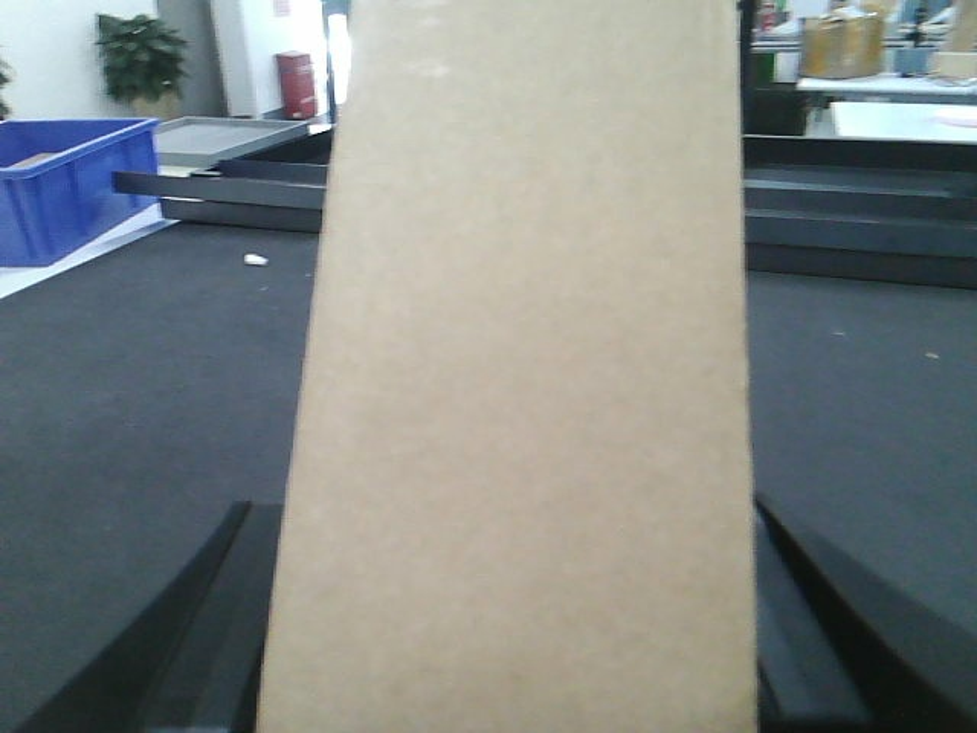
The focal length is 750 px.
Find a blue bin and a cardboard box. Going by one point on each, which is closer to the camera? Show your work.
Blue bin: at (69, 184), depth ≈ 122.3 cm
Cardboard box: at (521, 384), depth ≈ 8.3 cm
Comparison: 8.3 < 122.3
Answer: cardboard box
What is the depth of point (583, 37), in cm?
9.0
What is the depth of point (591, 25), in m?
0.090
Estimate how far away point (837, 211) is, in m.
1.170
